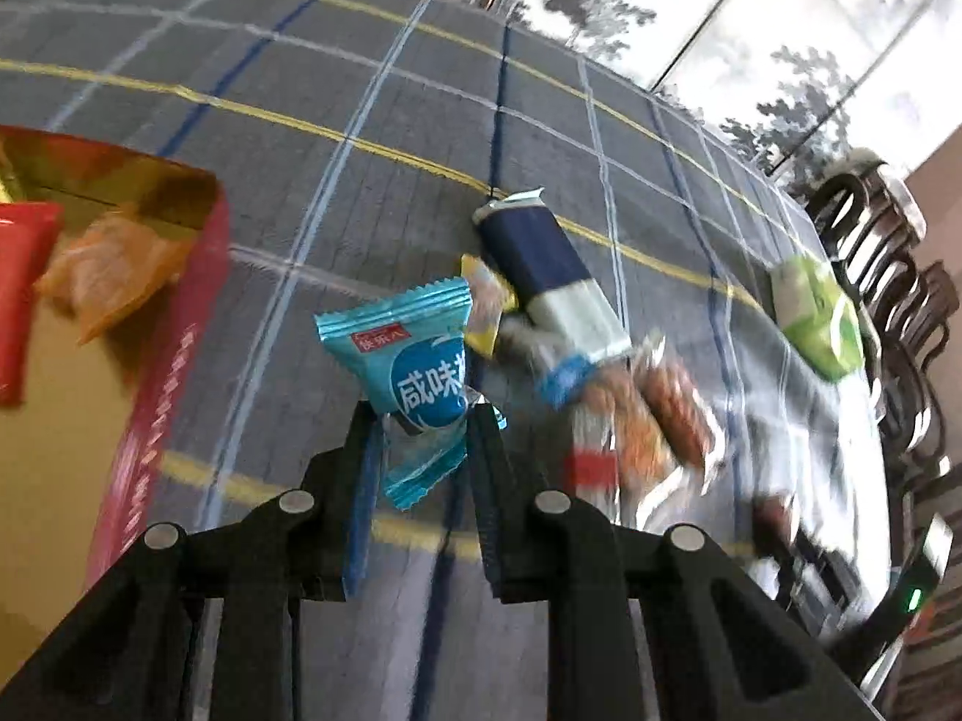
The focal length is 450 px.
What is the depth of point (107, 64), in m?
0.254
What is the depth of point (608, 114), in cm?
43.4
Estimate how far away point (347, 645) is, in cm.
14.2
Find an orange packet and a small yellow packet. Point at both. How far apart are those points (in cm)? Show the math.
Orange packet: at (117, 270), depth ≈ 16.2 cm
Small yellow packet: at (487, 303), depth ≈ 22.5 cm
Difference in the image plane ≈ 16.5 cm
Depth difference = 22.5 − 16.2 = 6.3 cm
Total distance = √(difference in the image plane² + depth difference²) = √(16.5² + 6.3²) = 17.7 cm
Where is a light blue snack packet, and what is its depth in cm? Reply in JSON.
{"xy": [418, 369], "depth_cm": 10.9}
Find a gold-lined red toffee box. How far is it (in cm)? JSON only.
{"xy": [150, 435], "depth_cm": 14.0}
